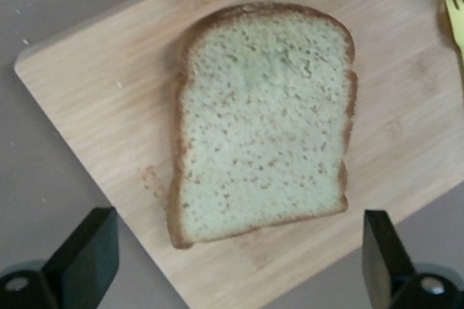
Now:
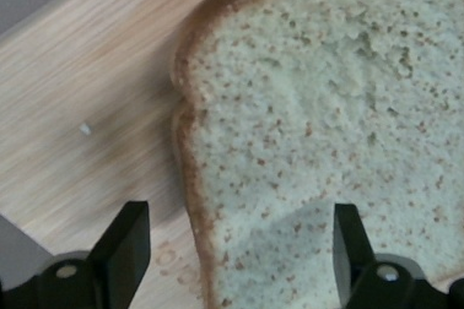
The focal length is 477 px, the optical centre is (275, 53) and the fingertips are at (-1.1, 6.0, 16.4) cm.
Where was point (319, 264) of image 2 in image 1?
[245, 189]
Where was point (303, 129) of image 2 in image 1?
[245, 99]
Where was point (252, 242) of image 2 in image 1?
[207, 166]
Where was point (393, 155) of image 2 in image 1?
[296, 123]
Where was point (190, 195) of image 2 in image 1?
[176, 129]
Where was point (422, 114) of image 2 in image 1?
[315, 101]
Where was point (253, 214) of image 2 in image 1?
[210, 148]
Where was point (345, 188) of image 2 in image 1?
[266, 140]
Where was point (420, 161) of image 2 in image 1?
[312, 130]
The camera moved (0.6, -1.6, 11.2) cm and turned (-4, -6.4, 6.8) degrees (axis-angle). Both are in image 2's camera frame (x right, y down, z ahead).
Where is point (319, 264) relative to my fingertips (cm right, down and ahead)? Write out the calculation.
Match in image 1: (245, 189)
Lens distortion: small
With the camera's turn undone = (245, 189) rotated by (4, 6.4, -6.8) degrees = (312, 153)
Disparity in y = 153 - 264 = -111 px
Pixels from centre = 153 - 53 = 100 px
Depth = (focal length · move down - pixels from centre · move ahead) / disparity = (477 · (-1.6) - 100 · 11.2) / (-111) = (-763.2 - 1120) / (-111) = -1883.2 / (-111) = 17.0 cm
Right of the camera = (x - centre x) · depth / focal length = (319 - 275) · 17.0 / 477 = 1.6 cm
Down from the camera = (y - centre y) · depth / focal length = (264 - 53) · 17.0 / 477 = 7.5 cm
From the fingertips = (right, down, depth) - fingertips = (1.6, 7.5, 17.0) - (-1.1, 6.0, 16.4) = (2.7, 1.5, 0.6) cm
If I closed now, would that point be between the fingertips? maybe
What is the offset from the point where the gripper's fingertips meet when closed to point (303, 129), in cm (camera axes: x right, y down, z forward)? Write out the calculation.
Match in image 1: (245, 99)
Lens distortion: small
With the camera's turn undone = (245, 99) rotated by (4, 6.4, -6.8) degrees = (302, 66)
Disparity in y = 66 - 129 = -63 px
Pixels from centre = 66 - 53 = 13 px
Depth = (focal length · move down - pixels from centre · move ahead) / disparity = (477 · (-1.6) - 13 · 11.2) / (-63) = (-763.2 - 145.6) / (-63) = -908.8 / (-63) = 14.4 cm
Right of the camera = (x - centre x) · depth / focal length = (303 - 275) · 14.4 / 477 = 0.8 cm
Down from the camera = (y - centre y) · depth / focal length = (129 - 53) · 14.4 / 477 = 2.3 cm
From the fingertips = (right, down, depth) - fingertips = (0.8, 2.3, 14.4) - (-1.1, 6.0, 16.4) = (1.9, -3.7, -2.0) cm
If I closed now, would that point be between the fingertips? no
